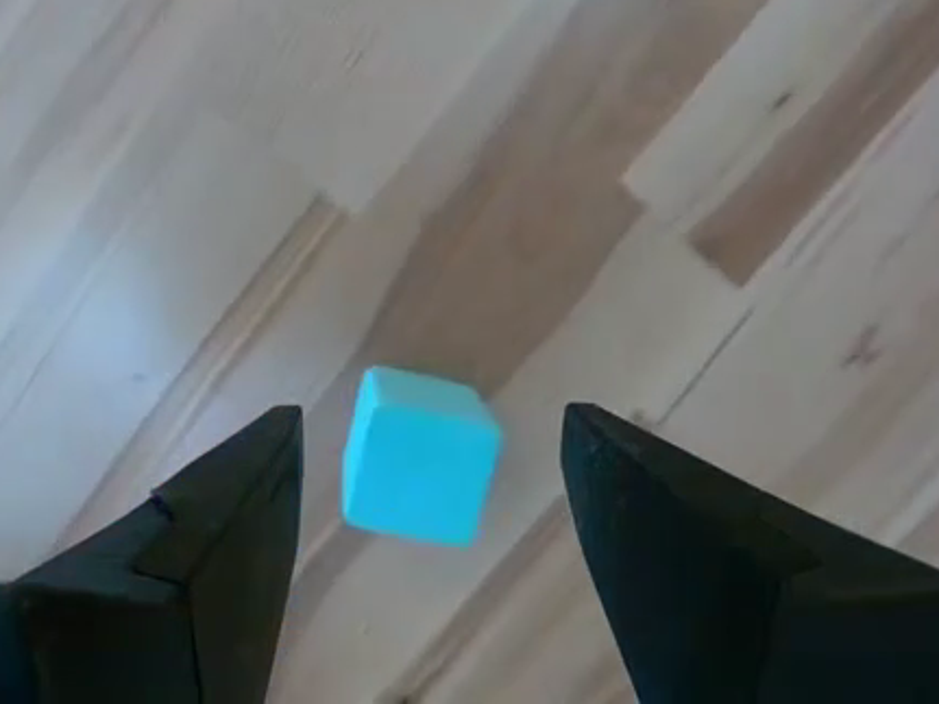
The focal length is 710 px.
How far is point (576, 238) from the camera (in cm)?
17.6
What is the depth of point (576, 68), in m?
0.168
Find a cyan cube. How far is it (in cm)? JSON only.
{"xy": [419, 454], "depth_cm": 15.1}
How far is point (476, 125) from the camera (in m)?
0.169
